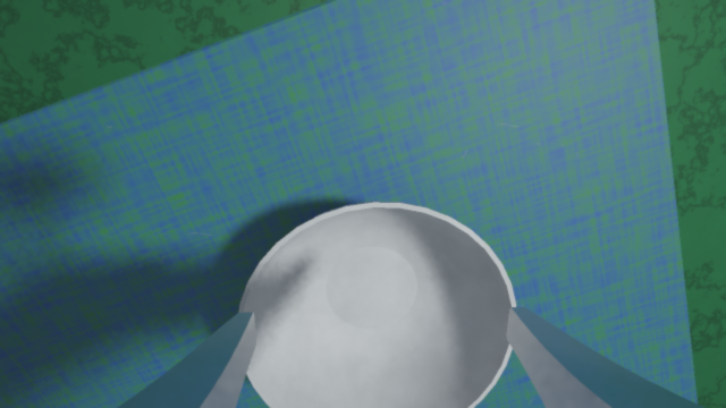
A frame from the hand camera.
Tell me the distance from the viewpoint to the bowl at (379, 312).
30.8 centimetres
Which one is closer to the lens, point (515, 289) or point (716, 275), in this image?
point (515, 289)
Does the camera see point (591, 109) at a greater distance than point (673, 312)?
no
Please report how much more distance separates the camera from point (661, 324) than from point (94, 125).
7.2 centimetres
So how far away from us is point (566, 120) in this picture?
27.7 centimetres
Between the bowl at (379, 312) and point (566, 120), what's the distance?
20.2 centimetres
